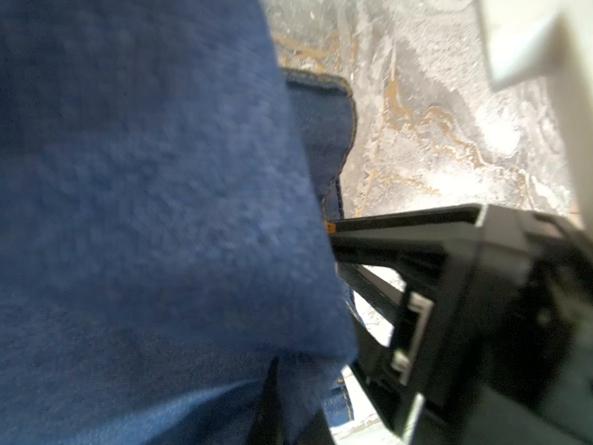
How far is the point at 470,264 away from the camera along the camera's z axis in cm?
6.0

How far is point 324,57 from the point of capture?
0.476ft

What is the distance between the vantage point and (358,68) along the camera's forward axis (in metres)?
0.155

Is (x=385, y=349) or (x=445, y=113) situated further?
(x=445, y=113)

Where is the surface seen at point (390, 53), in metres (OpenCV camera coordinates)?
(0.060, -0.100, 0.164)

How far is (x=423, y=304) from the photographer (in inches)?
2.73

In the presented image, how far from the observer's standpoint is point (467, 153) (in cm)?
21.1

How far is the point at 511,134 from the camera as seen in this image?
23.3cm

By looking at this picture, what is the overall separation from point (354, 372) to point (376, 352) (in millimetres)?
12

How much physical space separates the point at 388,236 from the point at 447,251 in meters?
0.019

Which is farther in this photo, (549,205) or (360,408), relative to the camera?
(549,205)

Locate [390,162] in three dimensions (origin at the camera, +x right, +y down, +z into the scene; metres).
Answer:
(0.066, -0.039, 0.179)

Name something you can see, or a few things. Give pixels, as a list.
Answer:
- cloth (112,231)

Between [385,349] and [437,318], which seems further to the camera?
[385,349]

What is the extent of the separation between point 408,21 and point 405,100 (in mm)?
44

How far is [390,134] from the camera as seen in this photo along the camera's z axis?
0.174m

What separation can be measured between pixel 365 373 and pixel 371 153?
0.415ft

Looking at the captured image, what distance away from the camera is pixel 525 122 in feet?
0.782
